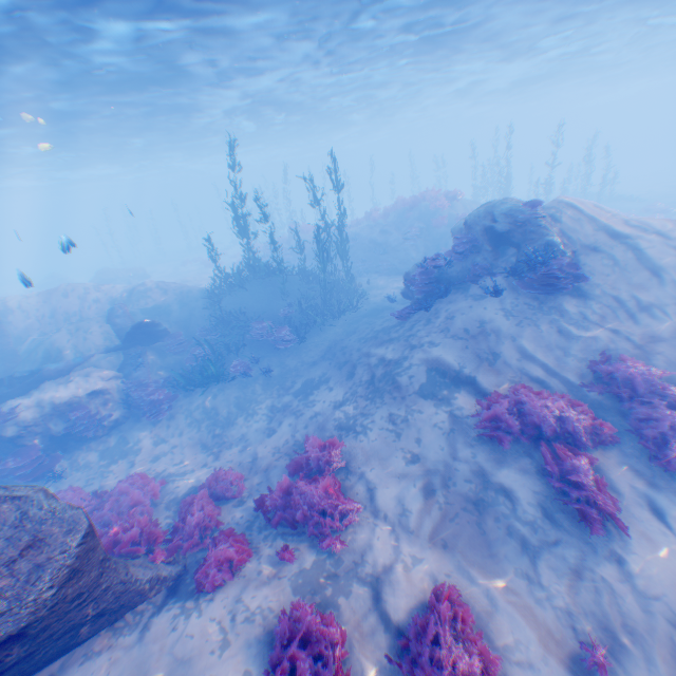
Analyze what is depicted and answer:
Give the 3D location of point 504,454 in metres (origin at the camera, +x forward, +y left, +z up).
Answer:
(7.22, -3.55, -2.49)

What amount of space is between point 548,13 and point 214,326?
24.9 m

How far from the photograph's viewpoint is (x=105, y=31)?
503 inches

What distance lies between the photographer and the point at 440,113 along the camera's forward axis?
48906 mm

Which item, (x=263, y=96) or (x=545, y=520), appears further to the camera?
(x=263, y=96)

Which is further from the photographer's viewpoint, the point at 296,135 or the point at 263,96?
the point at 296,135

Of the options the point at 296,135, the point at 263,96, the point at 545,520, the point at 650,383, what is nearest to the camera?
the point at 545,520

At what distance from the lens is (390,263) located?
74.6 ft

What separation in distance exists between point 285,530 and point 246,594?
1469mm

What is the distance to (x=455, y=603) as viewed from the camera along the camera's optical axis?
5.20m

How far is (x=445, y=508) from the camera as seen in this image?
6.86 m

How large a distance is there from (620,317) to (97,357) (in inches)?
764

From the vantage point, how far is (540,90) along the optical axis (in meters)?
43.8

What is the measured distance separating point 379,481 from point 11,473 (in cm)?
1319

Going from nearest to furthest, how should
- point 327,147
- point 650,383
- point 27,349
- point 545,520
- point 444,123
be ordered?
point 545,520, point 650,383, point 27,349, point 444,123, point 327,147

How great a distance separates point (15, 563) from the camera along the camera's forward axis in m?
4.81

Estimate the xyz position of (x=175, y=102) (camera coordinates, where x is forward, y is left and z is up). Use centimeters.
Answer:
(2281, 1094, 1586)

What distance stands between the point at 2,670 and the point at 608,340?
13025 millimetres

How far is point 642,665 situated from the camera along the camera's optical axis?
4656 millimetres

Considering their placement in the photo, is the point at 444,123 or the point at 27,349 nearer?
the point at 27,349

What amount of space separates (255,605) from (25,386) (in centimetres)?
1489

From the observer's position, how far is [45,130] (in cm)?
2384

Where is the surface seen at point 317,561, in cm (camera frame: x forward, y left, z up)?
(619, 38, -409)
